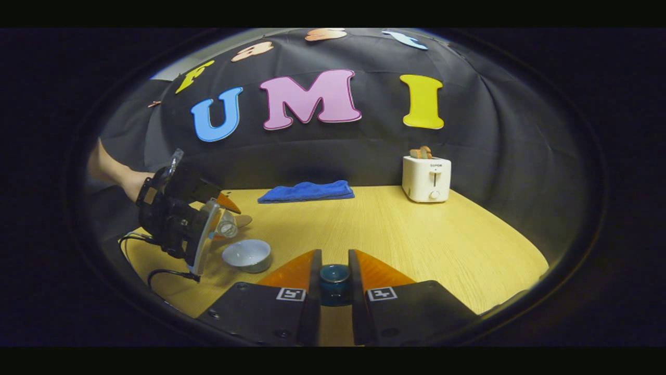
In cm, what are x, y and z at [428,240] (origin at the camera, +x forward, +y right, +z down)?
(29.4, 19.8, 11.5)

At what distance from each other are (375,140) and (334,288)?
609 millimetres

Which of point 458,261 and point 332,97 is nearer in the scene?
point 458,261

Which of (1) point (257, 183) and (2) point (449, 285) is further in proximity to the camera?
(1) point (257, 183)

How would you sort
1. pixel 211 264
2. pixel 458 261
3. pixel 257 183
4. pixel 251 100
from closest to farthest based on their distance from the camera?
pixel 458 261 → pixel 211 264 → pixel 251 100 → pixel 257 183

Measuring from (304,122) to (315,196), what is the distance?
329mm

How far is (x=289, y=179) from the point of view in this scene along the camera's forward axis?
72.1 centimetres

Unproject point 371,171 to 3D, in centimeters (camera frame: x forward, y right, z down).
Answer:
(66.8, 15.6, -9.7)

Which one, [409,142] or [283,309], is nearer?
[283,309]

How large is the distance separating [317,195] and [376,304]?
22.20 inches

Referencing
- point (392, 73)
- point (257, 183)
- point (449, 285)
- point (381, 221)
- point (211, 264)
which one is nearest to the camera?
point (449, 285)

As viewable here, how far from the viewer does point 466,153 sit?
0.54 metres

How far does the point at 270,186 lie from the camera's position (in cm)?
74.8

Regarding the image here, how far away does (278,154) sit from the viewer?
65.9 cm

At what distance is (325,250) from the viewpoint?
0.31 metres

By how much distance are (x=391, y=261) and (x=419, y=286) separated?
212mm

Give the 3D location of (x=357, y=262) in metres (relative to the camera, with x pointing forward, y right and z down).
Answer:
(0.115, 0.018, 0.061)

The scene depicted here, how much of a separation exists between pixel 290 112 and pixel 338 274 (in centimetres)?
65.3

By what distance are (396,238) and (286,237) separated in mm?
249

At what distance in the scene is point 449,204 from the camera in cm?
43.8

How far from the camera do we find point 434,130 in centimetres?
53.5

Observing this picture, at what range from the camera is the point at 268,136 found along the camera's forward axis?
61.8cm

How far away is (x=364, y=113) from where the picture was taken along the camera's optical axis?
0.55m
